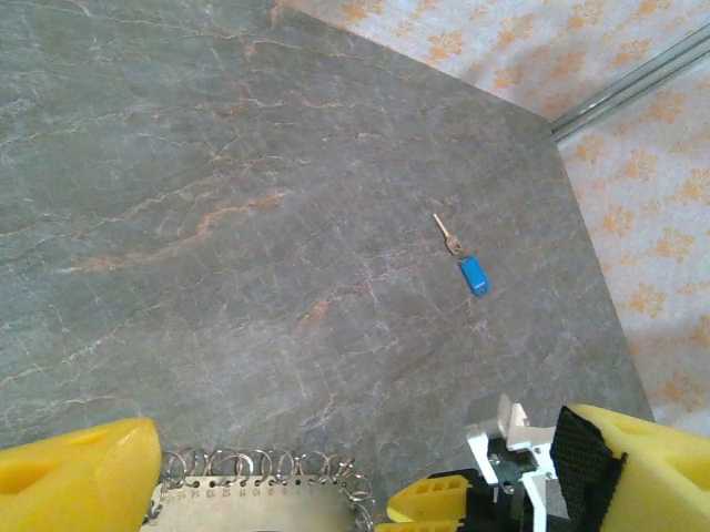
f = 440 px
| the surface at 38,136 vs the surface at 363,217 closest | The surface at 38,136. |
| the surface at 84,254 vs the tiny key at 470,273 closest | The surface at 84,254. |
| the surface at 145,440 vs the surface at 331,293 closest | The surface at 145,440. |
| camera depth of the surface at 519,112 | 73.1 cm. |
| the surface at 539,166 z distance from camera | 70.6 cm. |
